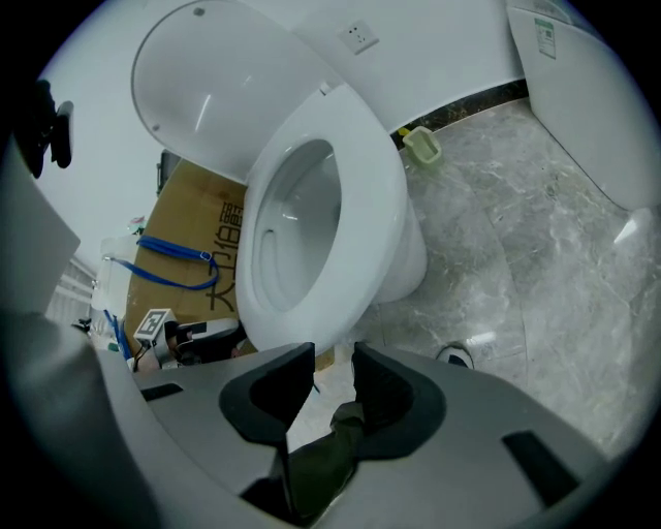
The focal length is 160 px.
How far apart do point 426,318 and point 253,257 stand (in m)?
0.482

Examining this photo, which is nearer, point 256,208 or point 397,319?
point 256,208

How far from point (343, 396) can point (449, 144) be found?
3.444ft

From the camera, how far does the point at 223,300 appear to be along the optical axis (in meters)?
0.360

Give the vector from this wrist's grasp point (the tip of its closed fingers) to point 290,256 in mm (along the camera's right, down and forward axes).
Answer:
(-89, -72, 248)

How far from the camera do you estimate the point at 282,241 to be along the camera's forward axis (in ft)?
1.199

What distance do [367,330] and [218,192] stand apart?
0.692 m

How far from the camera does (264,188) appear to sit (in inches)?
13.40

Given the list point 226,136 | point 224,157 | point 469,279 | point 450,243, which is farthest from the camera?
point 450,243

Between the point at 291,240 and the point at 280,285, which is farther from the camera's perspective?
the point at 291,240

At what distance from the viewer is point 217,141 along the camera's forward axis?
26.1cm

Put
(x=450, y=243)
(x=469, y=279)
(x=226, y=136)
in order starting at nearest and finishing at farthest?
1. (x=226, y=136)
2. (x=469, y=279)
3. (x=450, y=243)

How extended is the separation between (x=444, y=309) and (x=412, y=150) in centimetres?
53.6

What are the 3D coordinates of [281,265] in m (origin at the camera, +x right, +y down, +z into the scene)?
(-0.112, 0.000, 0.337)

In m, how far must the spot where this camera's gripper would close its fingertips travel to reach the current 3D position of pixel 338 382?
0.586

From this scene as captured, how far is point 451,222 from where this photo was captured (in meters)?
0.408

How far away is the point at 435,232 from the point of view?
439 millimetres

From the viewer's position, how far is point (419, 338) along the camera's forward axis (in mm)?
401

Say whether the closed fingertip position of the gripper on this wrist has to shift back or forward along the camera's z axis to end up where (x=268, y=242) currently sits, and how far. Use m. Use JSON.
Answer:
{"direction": "forward", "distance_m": 0.243}

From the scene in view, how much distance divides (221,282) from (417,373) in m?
0.459

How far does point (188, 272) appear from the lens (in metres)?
0.312

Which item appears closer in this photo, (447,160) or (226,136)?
(226,136)

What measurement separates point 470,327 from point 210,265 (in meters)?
0.716

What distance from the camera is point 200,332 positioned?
18.1 cm

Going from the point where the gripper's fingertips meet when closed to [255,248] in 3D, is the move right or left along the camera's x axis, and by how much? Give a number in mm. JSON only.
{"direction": "left", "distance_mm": 162}

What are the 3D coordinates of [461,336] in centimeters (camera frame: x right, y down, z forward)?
(34.6, 19.2, 32.8)

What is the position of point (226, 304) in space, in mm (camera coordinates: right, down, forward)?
(-279, 104, 363)
